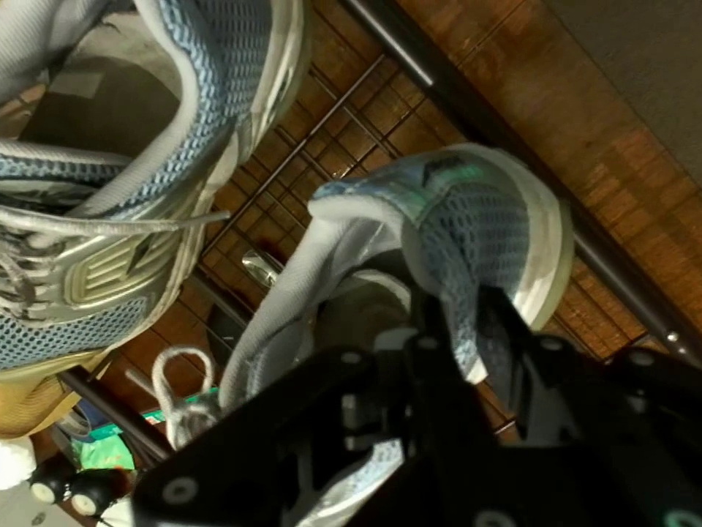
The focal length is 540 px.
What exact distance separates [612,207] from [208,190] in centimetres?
45.5

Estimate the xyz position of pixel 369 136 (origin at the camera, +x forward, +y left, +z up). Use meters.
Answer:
(0.567, -0.020, 0.134)

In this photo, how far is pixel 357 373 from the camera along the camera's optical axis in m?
0.117

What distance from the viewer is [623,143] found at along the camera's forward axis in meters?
0.526

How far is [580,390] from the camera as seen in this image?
0.102 metres

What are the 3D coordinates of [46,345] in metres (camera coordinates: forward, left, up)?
(0.270, 0.152, -0.041)

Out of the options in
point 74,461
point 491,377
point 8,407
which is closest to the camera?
point 491,377

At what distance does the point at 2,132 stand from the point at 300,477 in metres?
0.189

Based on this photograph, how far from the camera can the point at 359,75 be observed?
1.791 ft

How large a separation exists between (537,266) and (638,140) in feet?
1.329

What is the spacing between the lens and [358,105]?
0.558m

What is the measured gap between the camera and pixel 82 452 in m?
0.802

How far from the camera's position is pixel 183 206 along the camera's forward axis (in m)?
0.223

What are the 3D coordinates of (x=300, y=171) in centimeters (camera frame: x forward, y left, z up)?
(59.9, 5.6, 10.2)

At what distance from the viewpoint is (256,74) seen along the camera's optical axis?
8.20 inches

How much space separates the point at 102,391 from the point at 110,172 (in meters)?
0.206

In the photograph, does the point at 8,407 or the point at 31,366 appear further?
the point at 8,407

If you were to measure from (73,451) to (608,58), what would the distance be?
1.267m

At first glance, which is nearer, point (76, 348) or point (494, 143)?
point (494, 143)

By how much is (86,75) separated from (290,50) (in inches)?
3.32

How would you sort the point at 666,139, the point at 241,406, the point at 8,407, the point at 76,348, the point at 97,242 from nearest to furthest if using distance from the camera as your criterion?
the point at 241,406 → the point at 97,242 → the point at 76,348 → the point at 8,407 → the point at 666,139

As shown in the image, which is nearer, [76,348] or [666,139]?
[76,348]

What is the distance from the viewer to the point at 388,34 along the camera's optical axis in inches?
9.11
